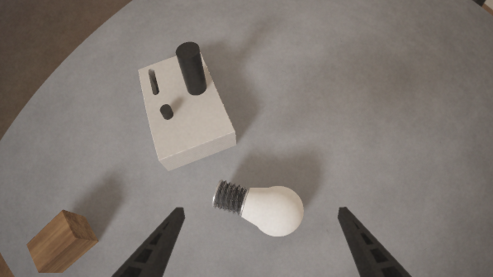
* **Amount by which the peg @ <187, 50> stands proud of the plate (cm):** 5.3 cm
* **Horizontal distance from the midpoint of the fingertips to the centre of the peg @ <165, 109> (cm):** 12.8 cm
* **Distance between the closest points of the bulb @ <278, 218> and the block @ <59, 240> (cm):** 12.5 cm
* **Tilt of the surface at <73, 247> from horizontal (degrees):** 89°
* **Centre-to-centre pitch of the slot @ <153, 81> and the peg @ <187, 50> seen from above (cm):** 5.0 cm
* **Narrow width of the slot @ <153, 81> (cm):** 0.7 cm
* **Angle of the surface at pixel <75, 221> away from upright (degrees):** 0°
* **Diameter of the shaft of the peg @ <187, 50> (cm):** 2.0 cm
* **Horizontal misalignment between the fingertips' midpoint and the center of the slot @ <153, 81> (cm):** 17.6 cm
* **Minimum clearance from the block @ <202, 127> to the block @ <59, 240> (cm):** 10.4 cm
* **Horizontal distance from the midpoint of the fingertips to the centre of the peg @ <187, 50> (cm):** 14.2 cm
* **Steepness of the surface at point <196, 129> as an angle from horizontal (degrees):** 0°
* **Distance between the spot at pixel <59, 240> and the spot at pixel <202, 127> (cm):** 17.3 cm
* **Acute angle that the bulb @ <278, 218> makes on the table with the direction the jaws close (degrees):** 16°
